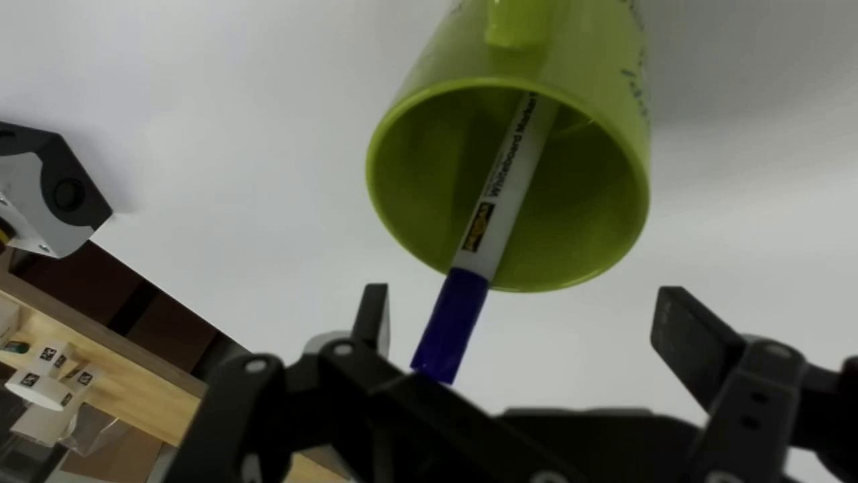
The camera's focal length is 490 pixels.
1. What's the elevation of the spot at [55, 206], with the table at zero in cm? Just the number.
3.5
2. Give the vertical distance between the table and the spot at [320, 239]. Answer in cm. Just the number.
0.0
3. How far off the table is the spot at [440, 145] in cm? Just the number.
4.7
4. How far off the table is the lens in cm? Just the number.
20.5
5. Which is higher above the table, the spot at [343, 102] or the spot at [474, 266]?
spot at [474, 266]
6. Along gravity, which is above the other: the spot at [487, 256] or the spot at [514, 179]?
spot at [487, 256]
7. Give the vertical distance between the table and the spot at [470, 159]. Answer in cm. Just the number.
3.8
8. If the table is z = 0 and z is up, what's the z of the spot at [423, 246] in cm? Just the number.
9.4
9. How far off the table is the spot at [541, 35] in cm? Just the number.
7.7
